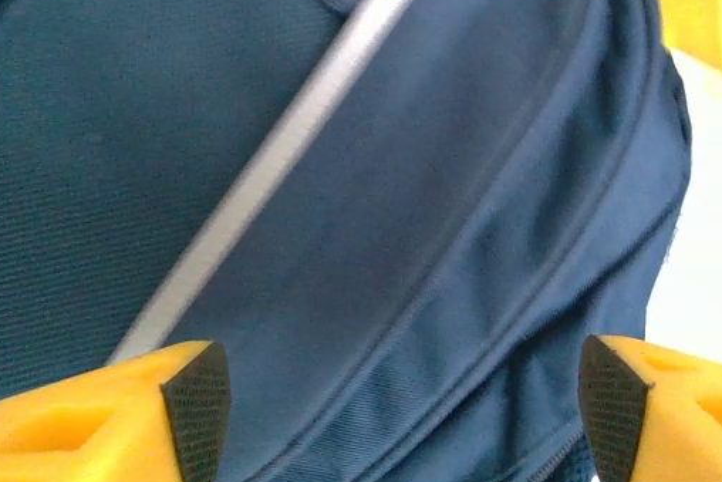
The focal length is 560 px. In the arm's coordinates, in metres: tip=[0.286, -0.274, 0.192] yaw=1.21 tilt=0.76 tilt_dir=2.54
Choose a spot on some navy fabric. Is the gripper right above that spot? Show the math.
Navy fabric: pixel (472, 221)
Going straight down, the gripper lands at: (352, 348)
Error right in the picture ≈ 0.035 m
Error up in the picture ≈ 0.036 m
Picture right, in the arm's axes = (cos(yaw), sin(yaw)) = (cos(1.21), sin(1.21)) = (0.353, 0.936)
Picture up, in the arm's axes = (-sin(yaw), cos(yaw)) = (-0.936, 0.353)
Move = error right × picture right + error up × picture up = 0.035 × (0.353, 0.936) + 0.036 × (-0.936, 0.353) = (-0.021, 0.045) m
Target = tip + move = (0.286, -0.274) + (-0.021, 0.045) = (0.265, -0.229) m
Length of the move = √((-0.021)² + 0.045²) = 0.050 m
Lined up (within 0.02 m)? 0.050 ≥ 0.02, so no
